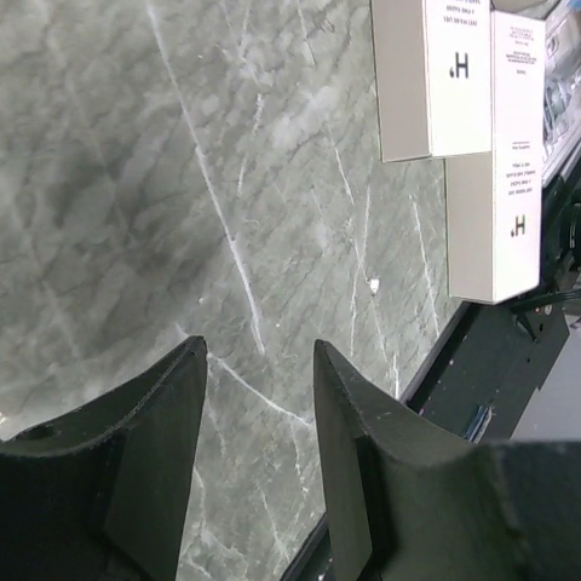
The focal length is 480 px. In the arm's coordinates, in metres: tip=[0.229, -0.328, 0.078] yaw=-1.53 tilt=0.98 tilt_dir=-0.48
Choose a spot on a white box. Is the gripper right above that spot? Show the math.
White box: at (431, 42)
Spot straight below the gripper: (173, 324)
Gap right in the picture ~ 0.117 m
Gap up in the picture ~ 0.133 m
Picture right, in the arm's axes = (cos(yaw), sin(yaw)) = (cos(-1.53), sin(-1.53)) = (0.041, -0.999)
Picture up, in the arm's axes = (-sin(yaw), cos(yaw)) = (0.999, 0.041)
Move = gap right * picture right + gap up * picture up = 0.117 * (0.041, -0.999) + 0.133 * (0.999, 0.041) = (0.138, -0.111) m
Goal = tip + move = (0.229, -0.328) + (0.138, -0.111) = (0.367, -0.439) m
Length of the move = sqrt(0.138**2 + (-0.111)**2) = 0.177 m
Lined up (within 0.02 m)? 0.177 >= 0.02, so no
